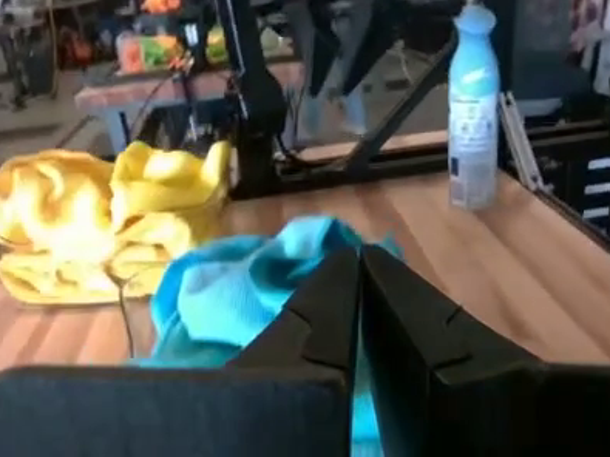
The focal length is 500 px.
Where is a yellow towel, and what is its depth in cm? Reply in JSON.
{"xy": [93, 220], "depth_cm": 49.6}
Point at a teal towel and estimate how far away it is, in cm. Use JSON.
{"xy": [227, 286], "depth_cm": 29.8}
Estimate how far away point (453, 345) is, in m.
0.063
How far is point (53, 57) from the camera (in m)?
4.744
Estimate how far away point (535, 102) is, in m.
2.586
